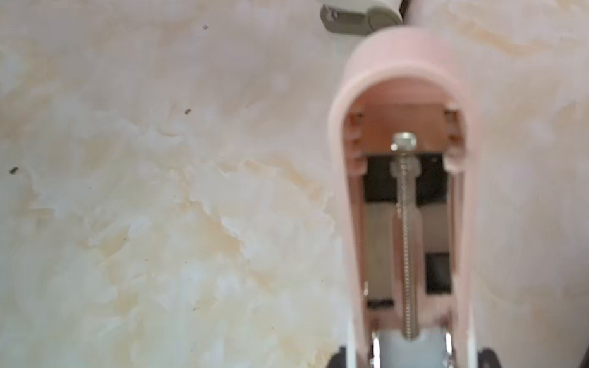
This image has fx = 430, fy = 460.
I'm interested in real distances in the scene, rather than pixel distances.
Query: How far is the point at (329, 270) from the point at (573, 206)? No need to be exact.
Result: approximately 0.13 m
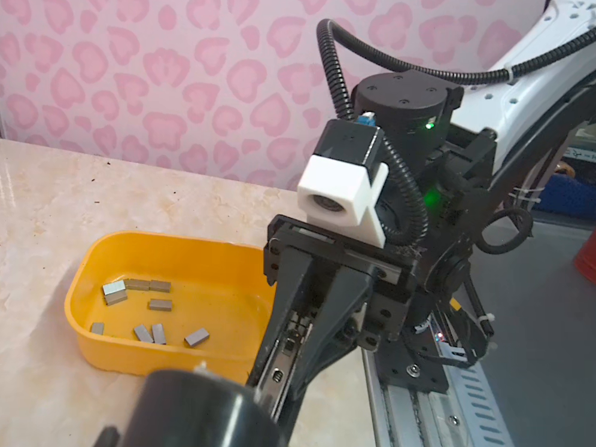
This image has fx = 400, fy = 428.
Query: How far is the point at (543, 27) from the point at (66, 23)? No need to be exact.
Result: approximately 0.68 m
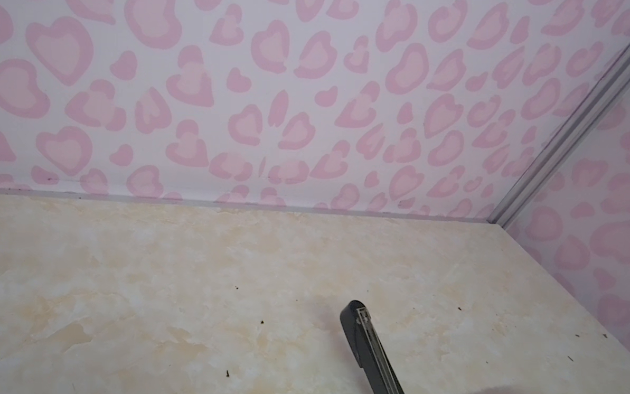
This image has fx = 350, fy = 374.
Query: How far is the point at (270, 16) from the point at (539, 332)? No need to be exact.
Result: approximately 0.60 m
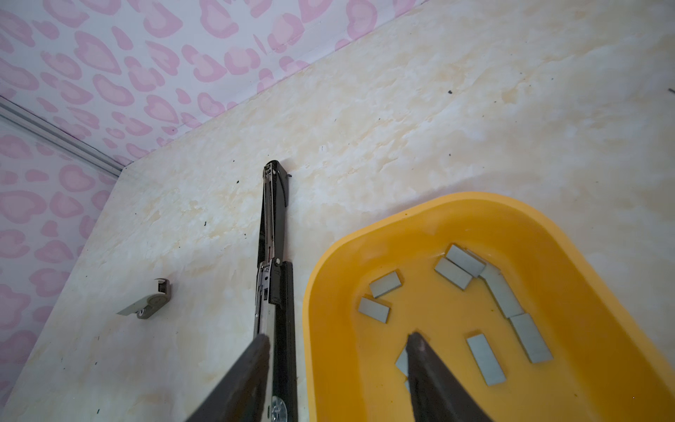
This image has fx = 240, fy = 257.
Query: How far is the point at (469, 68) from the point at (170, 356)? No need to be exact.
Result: approximately 0.50 m
